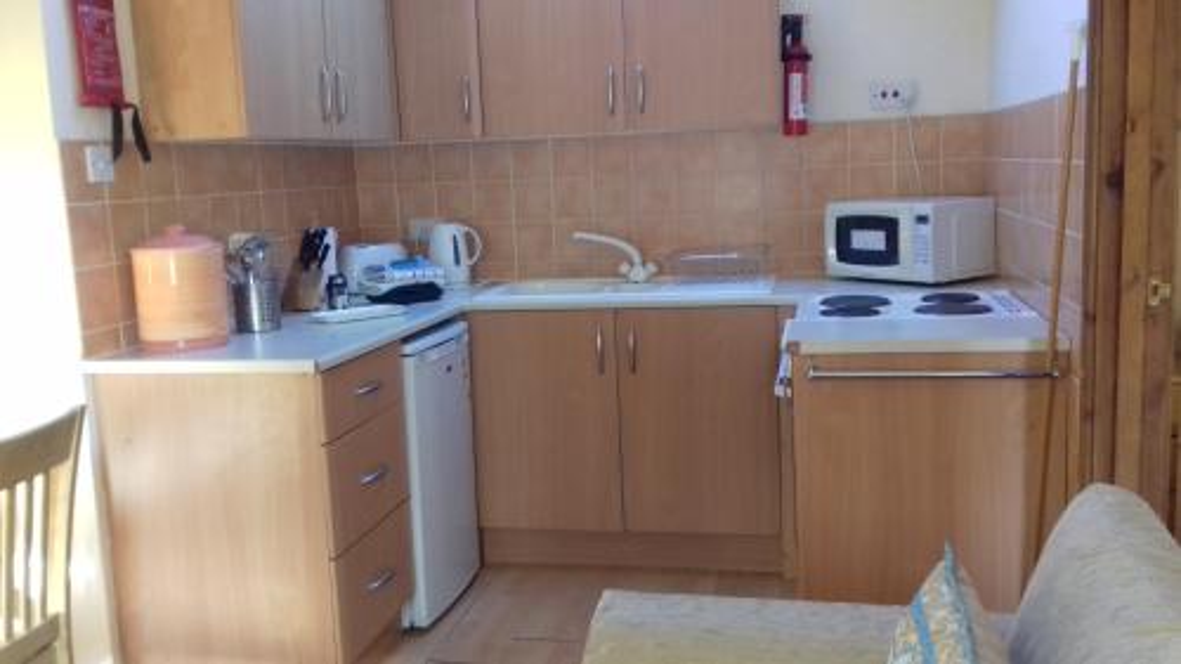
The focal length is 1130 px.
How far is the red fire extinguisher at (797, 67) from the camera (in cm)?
355.5
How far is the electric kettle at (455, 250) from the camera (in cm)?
387.5
